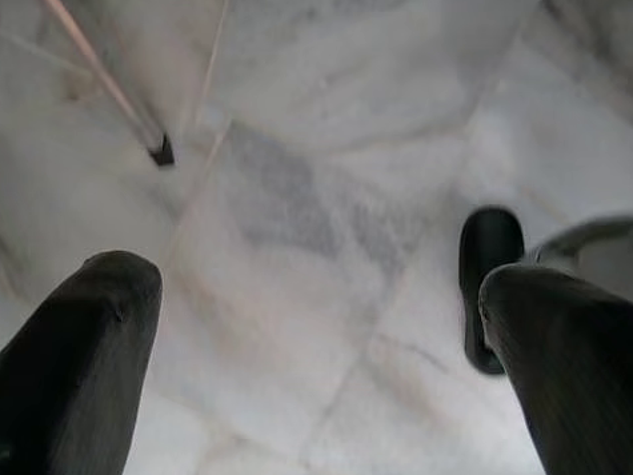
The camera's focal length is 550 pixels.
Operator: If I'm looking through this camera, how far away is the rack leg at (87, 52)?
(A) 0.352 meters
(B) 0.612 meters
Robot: B
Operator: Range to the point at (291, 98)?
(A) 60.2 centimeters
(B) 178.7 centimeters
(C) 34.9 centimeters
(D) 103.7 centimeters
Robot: A
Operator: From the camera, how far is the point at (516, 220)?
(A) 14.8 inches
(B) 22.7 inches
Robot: B
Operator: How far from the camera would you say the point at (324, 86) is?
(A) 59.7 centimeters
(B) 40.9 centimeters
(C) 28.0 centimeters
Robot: A
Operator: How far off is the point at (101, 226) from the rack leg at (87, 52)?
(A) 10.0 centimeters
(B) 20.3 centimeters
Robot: B
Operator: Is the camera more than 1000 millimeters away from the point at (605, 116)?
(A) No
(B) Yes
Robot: A
